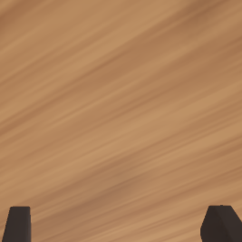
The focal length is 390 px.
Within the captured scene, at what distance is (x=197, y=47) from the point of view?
14.7 centimetres

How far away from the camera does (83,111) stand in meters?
0.157

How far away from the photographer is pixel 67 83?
14.8cm

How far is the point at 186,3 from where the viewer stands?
13.7 cm

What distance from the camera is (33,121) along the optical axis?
0.157 metres

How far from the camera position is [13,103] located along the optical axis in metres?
0.151

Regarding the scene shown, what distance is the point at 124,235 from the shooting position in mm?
207

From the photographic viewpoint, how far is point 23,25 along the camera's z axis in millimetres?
133

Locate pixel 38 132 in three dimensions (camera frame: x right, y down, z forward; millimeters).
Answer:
(-34, 5, 161)

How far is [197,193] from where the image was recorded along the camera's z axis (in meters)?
0.193

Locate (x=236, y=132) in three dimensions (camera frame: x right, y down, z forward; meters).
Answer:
(0.047, 0.005, 0.173)
